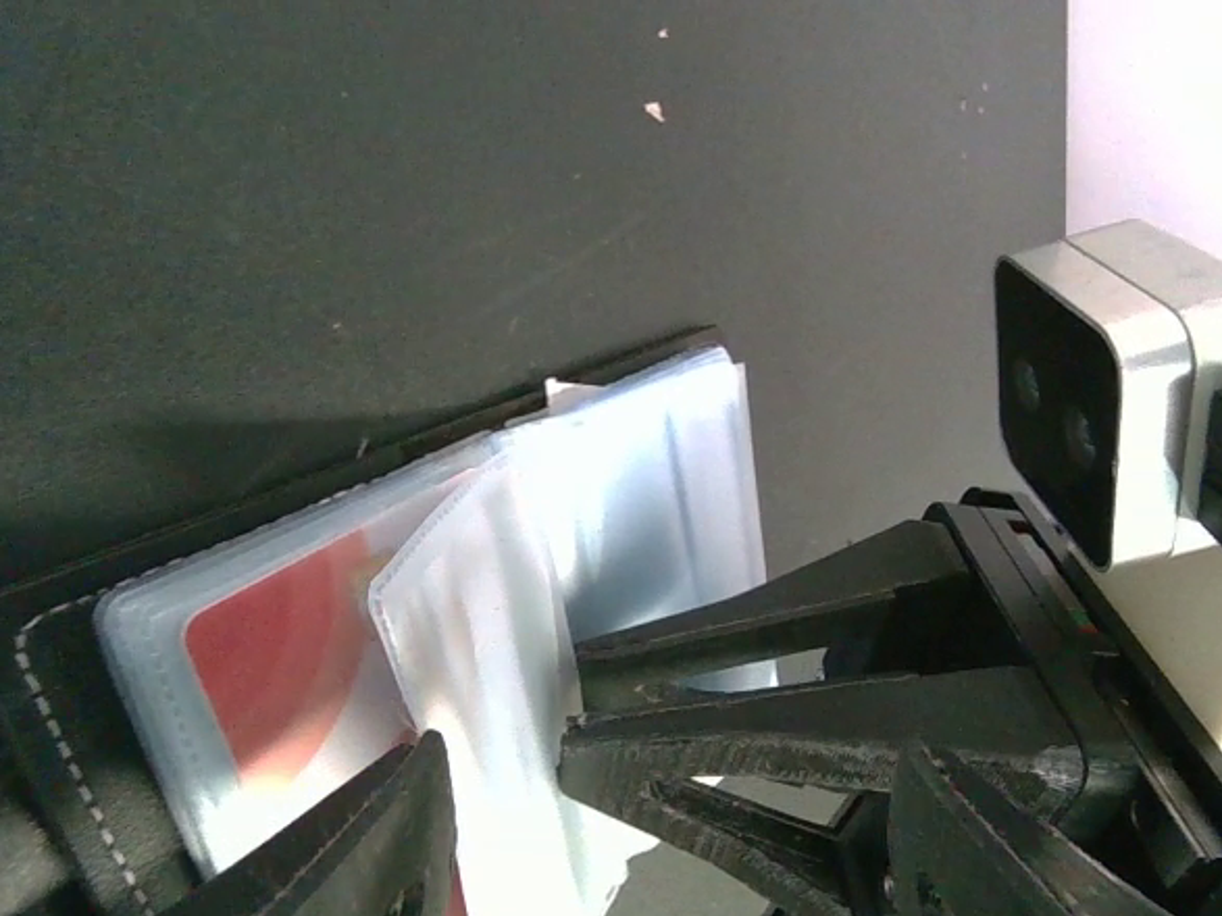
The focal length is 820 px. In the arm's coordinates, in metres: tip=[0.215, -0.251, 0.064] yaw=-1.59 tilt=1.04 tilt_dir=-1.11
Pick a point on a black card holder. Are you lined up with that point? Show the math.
Black card holder: at (71, 738)
Going straight down, the gripper lands at: (466, 733)
Error right in the image ≈ -0.040 m
Error up in the image ≈ 0.005 m
Image right, in the arm's axes = (cos(yaw), sin(yaw)) = (cos(-1.59), sin(-1.59)) = (-0.019, -1.000)
Image up, in the arm's axes = (-sin(yaw), cos(yaw)) = (1.000, -0.019)
Move = error right × image right + error up × image up = -0.040 × (-0.019, -1.000) + 0.005 × (1.000, -0.019) = (0.006, 0.040) m
New position = tip + move = (0.215, -0.251) + (0.006, 0.040) = (0.221, -0.211) m
Distance to move = √(0.006² + 0.040²) = 0.040 m
Lined up (within 0.02 m)? 0.040 ≥ 0.02, so no
